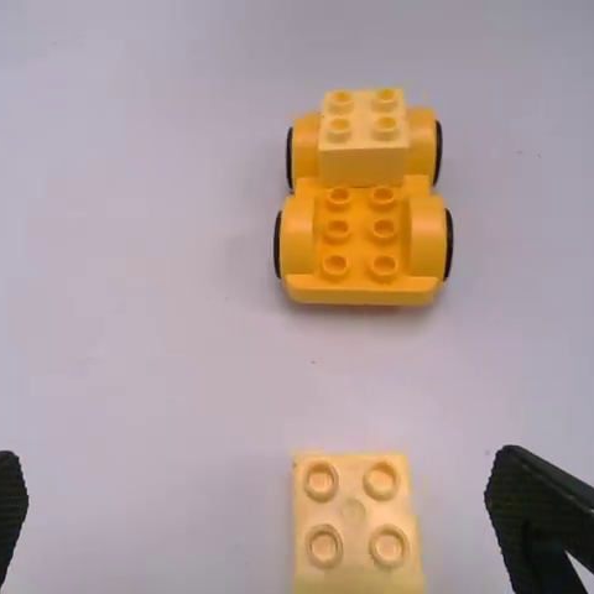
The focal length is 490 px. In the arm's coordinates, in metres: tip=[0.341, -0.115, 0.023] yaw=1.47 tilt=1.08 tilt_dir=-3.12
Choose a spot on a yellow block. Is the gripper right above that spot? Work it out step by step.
Yellow block: at (357, 531)
Going straight down, the gripper lands at: (291, 517)
Offset right in the picture ≈ 0.017 m
Offset up in the picture ≈ -0.004 m
Picture right, in the arm's axes = (cos(yaw), sin(yaw)) = (cos(1.47), sin(1.47)) = (0.101, 0.995)
Picture up, in the arm's axes = (-sin(yaw), cos(yaw)) = (-0.995, 0.101)
Move = offset right · picture right + offset up · picture up = 0.017 · (0.101, 0.995) + (-0.004) · (-0.995, 0.101) = (0.006, 0.017) m
New position = tip + move = (0.341, -0.115) + (0.006, 0.017) = (0.347, -0.098) m
Length of the move = √(0.006² + 0.017²) = 0.018 m
Lined up (within 0.02 m)? 0.018 < 0.02, so yes
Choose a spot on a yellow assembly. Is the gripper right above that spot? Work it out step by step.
Yellow assembly: at (364, 232)
Going straight down, the gripper lands at: (291, 517)
Offset right in the picture ≈ 0.032 m
Offset up in the picture ≈ 0.093 m
Picture right, in the arm's axes = (cos(yaw), sin(yaw)) = (cos(1.47), sin(1.47)) = (0.101, 0.995)
Picture up, in the arm's axes = (-sin(yaw), cos(yaw)) = (-0.995, 0.101)
Move = offset right · picture right + offset up · picture up = 0.032 · (0.101, 0.995) + 0.093 · (-0.995, 0.101) = (-0.089, 0.041) m
New position = tip + move = (0.341, -0.115) + (-0.089, 0.041) = (0.252, -0.074) m
Length of the move = √((-0.089)² + 0.041²) = 0.098 m
Lined up (within 0.02 m)? 0.098 ≥ 0.02, so no
